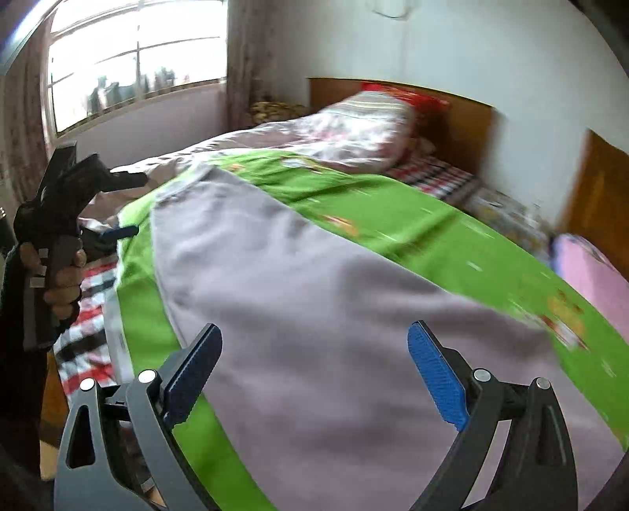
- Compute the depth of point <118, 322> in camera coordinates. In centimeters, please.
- 20.3 centimeters
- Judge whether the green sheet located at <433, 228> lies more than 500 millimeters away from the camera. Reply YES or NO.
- NO
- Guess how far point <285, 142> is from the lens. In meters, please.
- 1.255 meters
